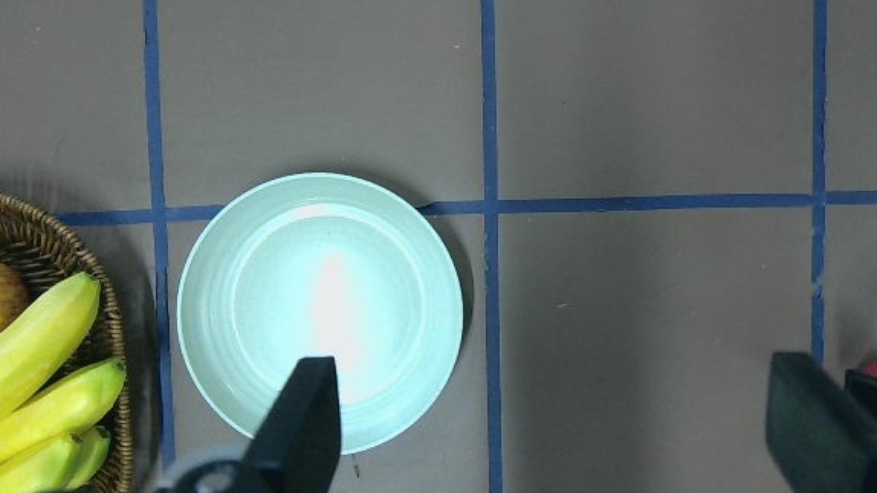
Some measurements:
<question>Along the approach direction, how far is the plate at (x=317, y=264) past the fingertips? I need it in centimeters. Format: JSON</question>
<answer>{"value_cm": 33.9}</answer>
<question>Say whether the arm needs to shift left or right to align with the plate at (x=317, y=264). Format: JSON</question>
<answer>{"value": "left"}</answer>
